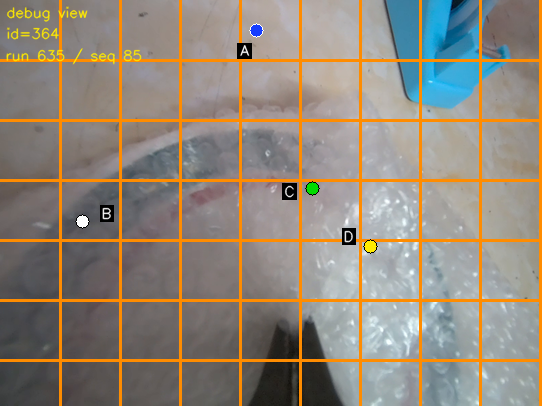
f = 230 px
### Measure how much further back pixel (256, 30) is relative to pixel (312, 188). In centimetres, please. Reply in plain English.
About 2.2 cm.

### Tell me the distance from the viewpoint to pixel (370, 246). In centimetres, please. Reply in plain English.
Depth: 10.2 cm.

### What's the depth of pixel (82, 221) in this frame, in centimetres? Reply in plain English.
Approximately 9.0 cm.

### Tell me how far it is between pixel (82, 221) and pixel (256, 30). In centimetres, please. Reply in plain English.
I'd say 12.1 cm.

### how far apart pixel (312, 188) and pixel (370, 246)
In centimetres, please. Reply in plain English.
It comes to 3.7 cm.

